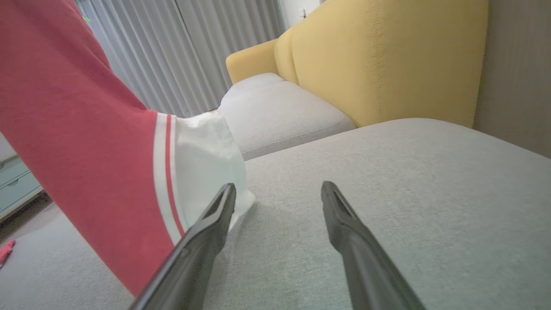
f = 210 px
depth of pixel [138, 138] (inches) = 6.8
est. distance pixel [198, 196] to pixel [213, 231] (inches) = 4.8
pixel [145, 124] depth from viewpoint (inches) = 7.2
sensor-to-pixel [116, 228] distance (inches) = 6.1
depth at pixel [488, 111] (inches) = 21.1
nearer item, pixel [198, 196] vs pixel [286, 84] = pixel [198, 196]
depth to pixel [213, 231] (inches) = 3.2
